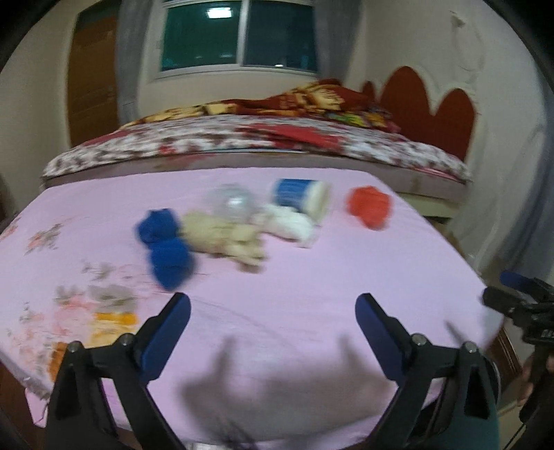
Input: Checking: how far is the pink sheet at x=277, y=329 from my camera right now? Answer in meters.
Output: approx. 0.183m
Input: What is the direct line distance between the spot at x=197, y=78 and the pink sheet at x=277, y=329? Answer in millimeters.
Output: approx. 2122mm
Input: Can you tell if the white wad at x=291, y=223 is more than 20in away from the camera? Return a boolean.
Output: false
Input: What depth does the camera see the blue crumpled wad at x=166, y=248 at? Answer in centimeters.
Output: approx. 20.4cm
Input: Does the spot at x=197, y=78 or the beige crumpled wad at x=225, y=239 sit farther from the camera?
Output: the spot at x=197, y=78
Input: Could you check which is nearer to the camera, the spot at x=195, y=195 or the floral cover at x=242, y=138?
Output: the spot at x=195, y=195
